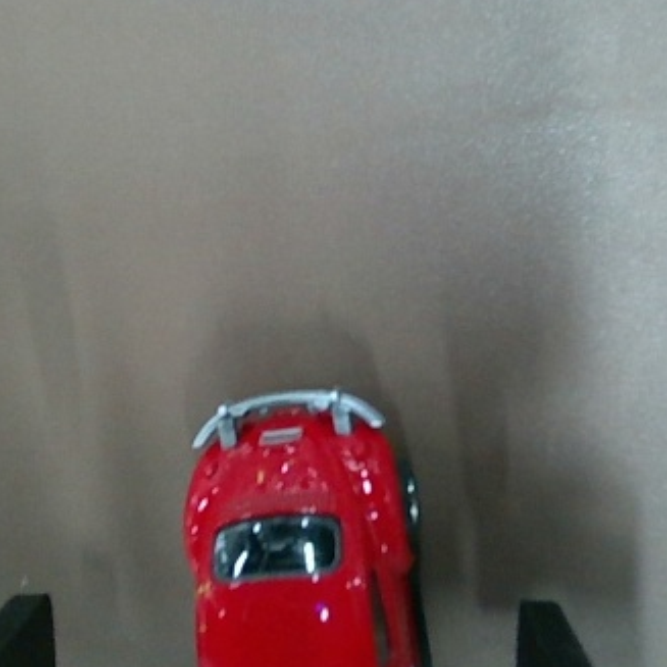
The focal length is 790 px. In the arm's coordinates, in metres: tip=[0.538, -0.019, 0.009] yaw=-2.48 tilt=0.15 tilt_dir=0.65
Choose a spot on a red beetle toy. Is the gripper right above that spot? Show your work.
Red beetle toy: pixel (302, 627)
Where the gripper would land: (293, 620)
Error right in the picture ≈ 0.008 m
Error up in the picture ≈ 0.012 m
Picture right, in the arm's axes = (cos(yaw), sin(yaw)) = (cos(-2.48), sin(-2.48)) = (-0.789, -0.614)
Picture up, in the arm's axes = (-sin(yaw), cos(yaw)) = (0.614, -0.789)
Move = error right × picture right + error up × picture up = 0.008 × (-0.789, -0.614) + 0.012 × (0.614, -0.789) = (0.001, -0.014) m
Target = tip + move = (0.538, -0.019) + (0.001, -0.014) = (0.539, -0.033) m
Distance to move = √(0.001² + (-0.014)²) = 0.014 m
Lined up (within 0.02 m)? 0.014 < 0.02, so yes
